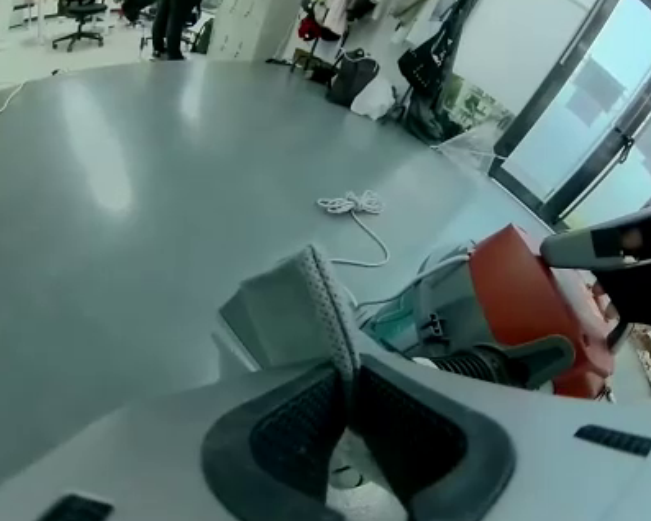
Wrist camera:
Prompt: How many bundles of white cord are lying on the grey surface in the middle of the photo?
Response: There is one bundle of white cord.

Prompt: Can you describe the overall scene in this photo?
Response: A gripper with dark, open-framed fingers holds a pale grey object above a smooth grey surface. A bundled white cord and a red and grey appliance with a black ribbed hose are nearby. Bags, hanging items and a glass door with a dark frame can be seen in the background.

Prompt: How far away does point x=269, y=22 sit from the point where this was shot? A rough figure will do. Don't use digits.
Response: Six feet.

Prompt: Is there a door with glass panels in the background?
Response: Yes, there is a glass-panelled door at the upper right.

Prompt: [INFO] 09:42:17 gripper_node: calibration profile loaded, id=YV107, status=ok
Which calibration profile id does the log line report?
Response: YV107

